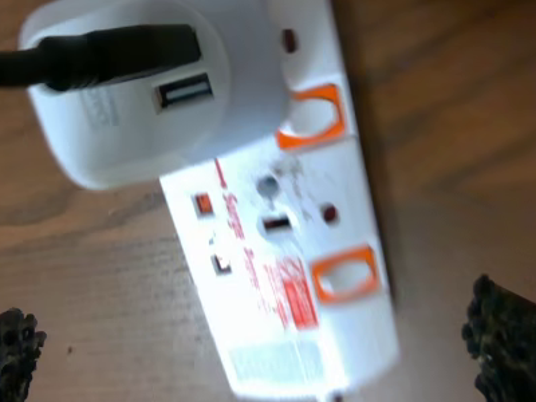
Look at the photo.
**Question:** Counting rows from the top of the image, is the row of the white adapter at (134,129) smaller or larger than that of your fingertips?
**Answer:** The row number is smaller for the white adapter at (134,129).

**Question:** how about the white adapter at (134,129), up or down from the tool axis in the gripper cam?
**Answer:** Nudge it up.

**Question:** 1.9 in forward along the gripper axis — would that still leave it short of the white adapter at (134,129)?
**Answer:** no

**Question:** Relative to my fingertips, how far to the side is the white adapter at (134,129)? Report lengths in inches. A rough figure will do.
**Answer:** Maybe 1 in to the left.

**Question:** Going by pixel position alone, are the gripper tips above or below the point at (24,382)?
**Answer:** In the photo, the gripper tips are above the point at (24,382).

